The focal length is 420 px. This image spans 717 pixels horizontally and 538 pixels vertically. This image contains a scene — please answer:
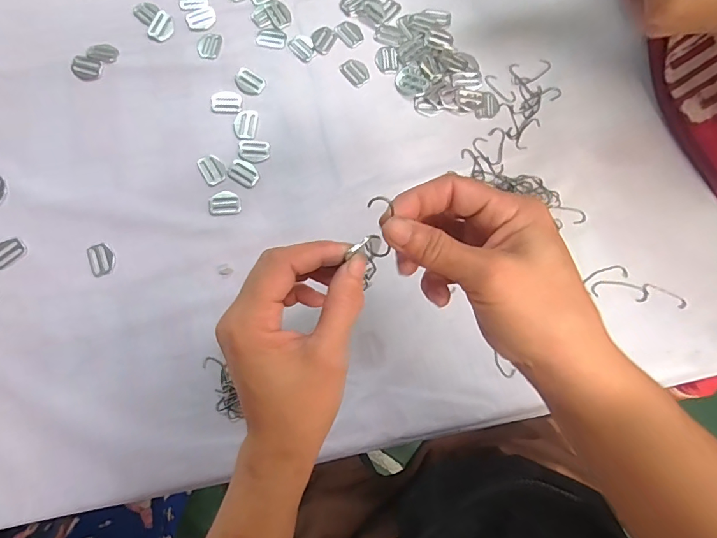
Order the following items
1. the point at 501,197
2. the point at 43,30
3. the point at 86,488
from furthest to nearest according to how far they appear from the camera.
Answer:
the point at 43,30, the point at 86,488, the point at 501,197

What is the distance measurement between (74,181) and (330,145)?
0.267 m

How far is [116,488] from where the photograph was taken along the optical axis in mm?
344

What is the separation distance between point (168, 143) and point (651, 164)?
50.6 centimetres

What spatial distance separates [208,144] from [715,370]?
1.790 feet

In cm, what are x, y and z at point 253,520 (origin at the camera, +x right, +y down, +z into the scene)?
(-5.3, 12.6, 20.5)

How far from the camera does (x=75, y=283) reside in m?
0.379

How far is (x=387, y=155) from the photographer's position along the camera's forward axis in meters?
0.452

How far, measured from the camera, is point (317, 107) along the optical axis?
0.450 metres

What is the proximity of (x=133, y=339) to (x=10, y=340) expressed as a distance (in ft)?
0.372

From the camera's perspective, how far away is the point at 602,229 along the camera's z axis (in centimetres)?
45.9

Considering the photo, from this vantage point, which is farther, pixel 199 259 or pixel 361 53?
pixel 361 53

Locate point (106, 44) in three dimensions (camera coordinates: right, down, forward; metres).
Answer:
(-0.278, -0.246, 0.434)

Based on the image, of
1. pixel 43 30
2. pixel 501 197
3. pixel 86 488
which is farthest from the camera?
pixel 43 30

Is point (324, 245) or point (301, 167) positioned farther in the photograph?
point (301, 167)

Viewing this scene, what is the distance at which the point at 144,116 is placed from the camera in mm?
426

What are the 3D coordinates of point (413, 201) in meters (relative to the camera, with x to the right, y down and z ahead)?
(0.027, -0.035, 0.220)

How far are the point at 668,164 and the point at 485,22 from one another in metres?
0.245

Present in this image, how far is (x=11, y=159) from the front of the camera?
396mm

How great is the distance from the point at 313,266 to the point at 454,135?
312mm

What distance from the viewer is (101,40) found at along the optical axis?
0.435 meters

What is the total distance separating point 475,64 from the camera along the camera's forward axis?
0.478 m
